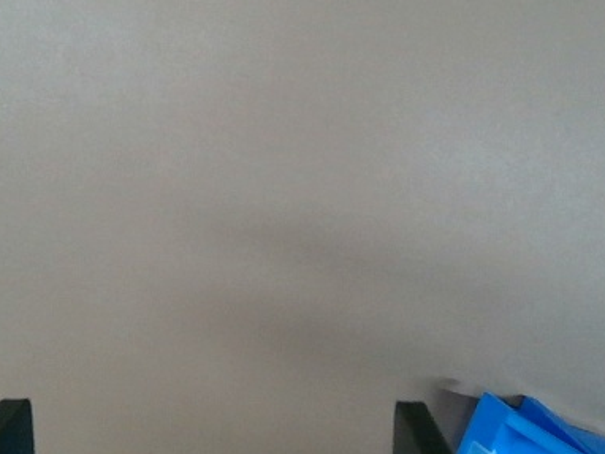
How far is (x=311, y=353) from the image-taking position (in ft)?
2.12

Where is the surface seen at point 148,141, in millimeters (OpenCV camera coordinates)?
(-152, -84, 590)

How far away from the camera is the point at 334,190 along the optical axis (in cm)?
62.6

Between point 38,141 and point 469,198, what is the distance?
0.44 metres

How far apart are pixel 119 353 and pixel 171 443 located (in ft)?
0.37

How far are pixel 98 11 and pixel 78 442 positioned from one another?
433 mm

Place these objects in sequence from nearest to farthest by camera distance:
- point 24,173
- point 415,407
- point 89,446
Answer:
point 415,407
point 24,173
point 89,446

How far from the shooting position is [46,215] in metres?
0.58

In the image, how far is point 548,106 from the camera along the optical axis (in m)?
0.65

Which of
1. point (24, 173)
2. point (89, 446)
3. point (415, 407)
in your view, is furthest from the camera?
point (89, 446)

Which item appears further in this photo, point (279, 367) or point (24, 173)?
point (279, 367)

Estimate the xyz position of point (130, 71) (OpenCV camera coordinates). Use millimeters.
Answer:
(-166, -150, 577)

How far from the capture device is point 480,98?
63.7 cm

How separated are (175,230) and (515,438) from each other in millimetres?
395

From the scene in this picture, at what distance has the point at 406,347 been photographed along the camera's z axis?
2.174 ft

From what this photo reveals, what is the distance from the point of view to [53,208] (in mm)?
585

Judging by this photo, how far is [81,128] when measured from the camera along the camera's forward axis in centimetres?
57.8

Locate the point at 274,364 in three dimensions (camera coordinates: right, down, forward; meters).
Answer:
(-0.030, 0.143, 0.643)

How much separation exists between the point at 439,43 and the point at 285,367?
1.201 feet

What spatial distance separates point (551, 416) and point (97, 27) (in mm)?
605

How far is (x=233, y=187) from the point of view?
60.9 cm

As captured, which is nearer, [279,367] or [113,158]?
[113,158]

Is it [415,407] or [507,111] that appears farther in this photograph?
[507,111]
